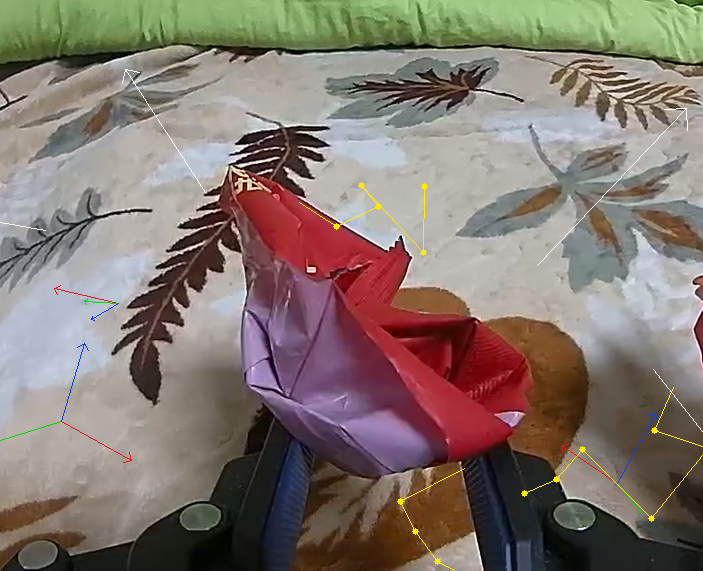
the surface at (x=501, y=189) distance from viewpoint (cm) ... 31.2
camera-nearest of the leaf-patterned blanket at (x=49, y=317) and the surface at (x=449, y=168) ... leaf-patterned blanket at (x=49, y=317)
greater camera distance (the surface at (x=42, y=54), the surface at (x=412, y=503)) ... surface at (x=42, y=54)
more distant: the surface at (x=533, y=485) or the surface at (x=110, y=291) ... surface at (x=110, y=291)
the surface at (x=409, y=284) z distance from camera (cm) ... 25.6
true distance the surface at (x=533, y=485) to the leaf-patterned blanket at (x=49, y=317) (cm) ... 23.6
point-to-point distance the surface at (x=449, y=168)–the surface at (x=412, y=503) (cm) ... 21.8
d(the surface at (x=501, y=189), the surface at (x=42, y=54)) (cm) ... 50.1
